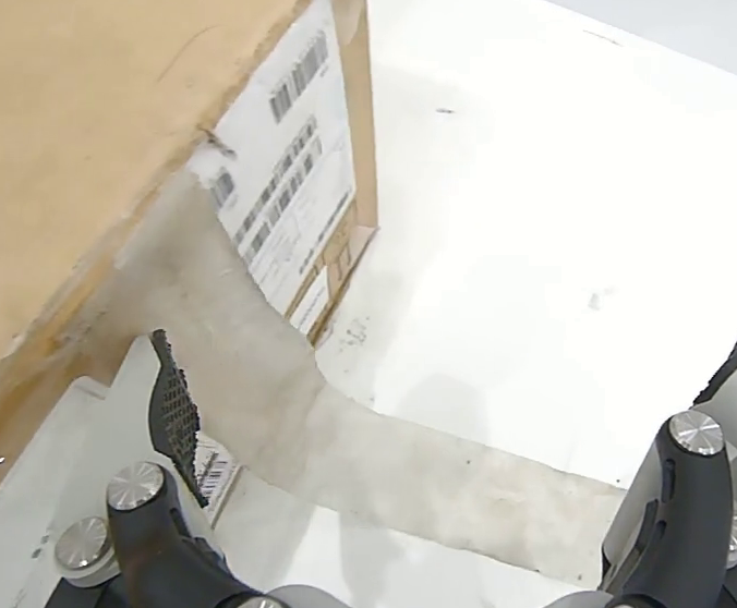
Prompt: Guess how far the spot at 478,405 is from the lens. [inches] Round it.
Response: 10 in.

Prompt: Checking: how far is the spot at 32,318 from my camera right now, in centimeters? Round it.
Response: 11 cm.

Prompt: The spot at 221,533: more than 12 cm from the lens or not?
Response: Yes.

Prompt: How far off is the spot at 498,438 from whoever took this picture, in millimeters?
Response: 251 mm.

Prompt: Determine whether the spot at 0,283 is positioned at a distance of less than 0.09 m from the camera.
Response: No.

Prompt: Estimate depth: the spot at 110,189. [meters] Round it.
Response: 0.13 m.

